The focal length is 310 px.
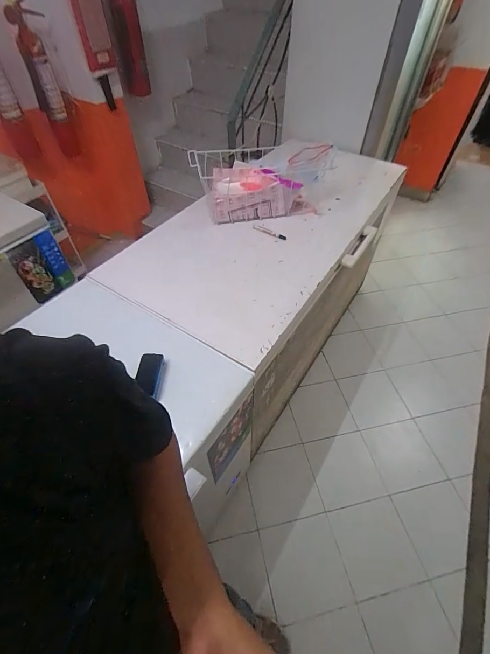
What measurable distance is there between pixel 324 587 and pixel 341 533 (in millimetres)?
200

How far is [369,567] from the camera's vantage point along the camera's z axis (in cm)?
122.0

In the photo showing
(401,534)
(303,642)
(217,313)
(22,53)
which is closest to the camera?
(217,313)

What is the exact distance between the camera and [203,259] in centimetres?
112.9

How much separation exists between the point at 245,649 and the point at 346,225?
4.117 ft

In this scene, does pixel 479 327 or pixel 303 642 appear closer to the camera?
pixel 303 642

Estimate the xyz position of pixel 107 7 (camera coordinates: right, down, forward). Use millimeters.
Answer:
(-724, -1681, 1654)

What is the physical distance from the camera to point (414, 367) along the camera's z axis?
1.923 metres

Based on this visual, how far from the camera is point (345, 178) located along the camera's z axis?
1.395 meters

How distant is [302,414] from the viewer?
1623 millimetres

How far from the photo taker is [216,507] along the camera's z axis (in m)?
1.324

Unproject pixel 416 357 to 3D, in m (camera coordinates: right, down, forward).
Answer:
(1.013, 0.180, 1.858)

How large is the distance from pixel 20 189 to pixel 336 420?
192.2 cm

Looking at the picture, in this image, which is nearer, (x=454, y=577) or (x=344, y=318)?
(x=454, y=577)

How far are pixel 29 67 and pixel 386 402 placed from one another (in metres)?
2.482

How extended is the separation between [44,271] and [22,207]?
292mm

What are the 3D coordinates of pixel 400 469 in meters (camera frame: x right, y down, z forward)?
(0.719, 0.659, 1.455)

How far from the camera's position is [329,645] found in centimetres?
109.4

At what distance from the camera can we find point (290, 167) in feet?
3.964

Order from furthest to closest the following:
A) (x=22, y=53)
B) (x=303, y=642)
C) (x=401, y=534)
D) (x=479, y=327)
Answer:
(x=479, y=327), (x=22, y=53), (x=401, y=534), (x=303, y=642)

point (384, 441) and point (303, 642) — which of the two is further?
point (384, 441)

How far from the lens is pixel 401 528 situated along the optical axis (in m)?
1.306

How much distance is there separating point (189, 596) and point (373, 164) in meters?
1.788
